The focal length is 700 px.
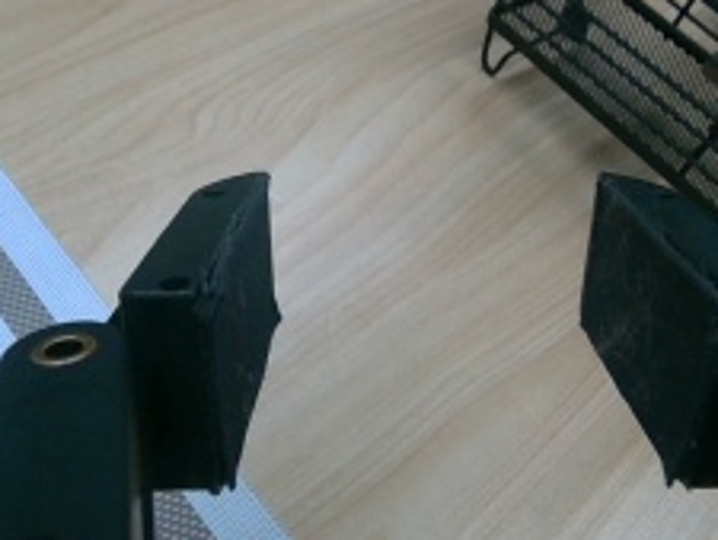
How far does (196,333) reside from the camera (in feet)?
0.253

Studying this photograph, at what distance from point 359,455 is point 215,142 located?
0.128 meters

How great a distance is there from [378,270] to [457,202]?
0.047 meters

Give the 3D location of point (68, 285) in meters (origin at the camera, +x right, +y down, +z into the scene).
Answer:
(-0.089, 0.005, 0.216)

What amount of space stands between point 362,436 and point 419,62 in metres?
0.177

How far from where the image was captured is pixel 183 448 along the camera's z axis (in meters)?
0.083

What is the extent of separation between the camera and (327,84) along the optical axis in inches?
11.39

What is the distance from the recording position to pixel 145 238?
0.759 ft

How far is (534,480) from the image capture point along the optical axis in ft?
0.687

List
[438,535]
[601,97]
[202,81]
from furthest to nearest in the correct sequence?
[601,97] → [202,81] → [438,535]

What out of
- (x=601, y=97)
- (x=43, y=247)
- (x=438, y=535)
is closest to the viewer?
(x=438, y=535)

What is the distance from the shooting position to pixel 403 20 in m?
0.324

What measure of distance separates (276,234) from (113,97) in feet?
0.280

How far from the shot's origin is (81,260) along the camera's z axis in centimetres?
22.3

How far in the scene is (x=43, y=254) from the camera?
0.221m

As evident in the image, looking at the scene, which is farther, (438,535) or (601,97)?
(601,97)

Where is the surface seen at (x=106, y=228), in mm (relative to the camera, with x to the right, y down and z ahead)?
(-82, -14, 231)

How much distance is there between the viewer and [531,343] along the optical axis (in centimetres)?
23.7

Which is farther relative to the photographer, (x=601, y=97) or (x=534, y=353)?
(x=601, y=97)

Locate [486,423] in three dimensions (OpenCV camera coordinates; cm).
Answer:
(4.0, 4.8, 21.7)

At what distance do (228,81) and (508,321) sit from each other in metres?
0.146

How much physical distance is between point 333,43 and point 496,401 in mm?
174

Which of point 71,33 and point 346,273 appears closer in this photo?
point 346,273
